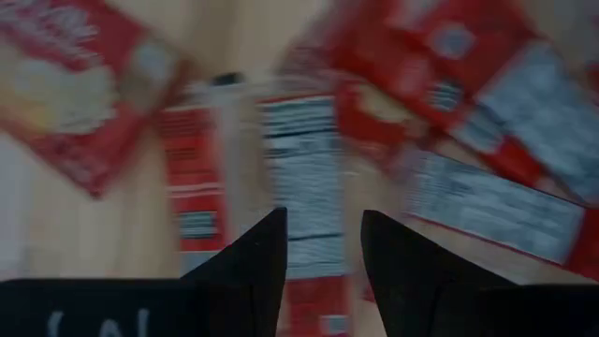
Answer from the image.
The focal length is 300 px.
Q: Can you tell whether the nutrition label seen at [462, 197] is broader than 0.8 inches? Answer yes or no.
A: Yes
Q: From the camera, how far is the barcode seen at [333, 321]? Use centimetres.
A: ~18.8 centimetres
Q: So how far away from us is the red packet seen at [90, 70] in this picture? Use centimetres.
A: ~16.6 centimetres
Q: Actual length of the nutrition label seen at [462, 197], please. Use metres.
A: ~0.106 metres
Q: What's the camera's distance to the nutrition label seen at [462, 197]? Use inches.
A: ~6.9 inches
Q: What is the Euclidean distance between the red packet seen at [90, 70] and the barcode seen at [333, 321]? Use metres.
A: ~0.204 metres
